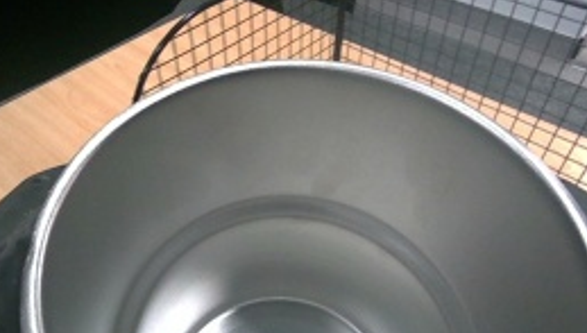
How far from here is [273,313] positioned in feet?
0.340

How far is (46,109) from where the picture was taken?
18.63 inches

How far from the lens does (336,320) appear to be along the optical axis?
10.4 centimetres

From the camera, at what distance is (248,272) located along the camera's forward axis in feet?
0.335

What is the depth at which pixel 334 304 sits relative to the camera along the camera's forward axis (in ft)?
0.341

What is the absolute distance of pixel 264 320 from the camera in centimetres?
10.3

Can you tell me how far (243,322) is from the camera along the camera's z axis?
0.102m

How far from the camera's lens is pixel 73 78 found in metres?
0.512

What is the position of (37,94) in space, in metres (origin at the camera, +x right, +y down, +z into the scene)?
(-0.268, -0.076, 0.491)

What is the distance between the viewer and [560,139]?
452 mm
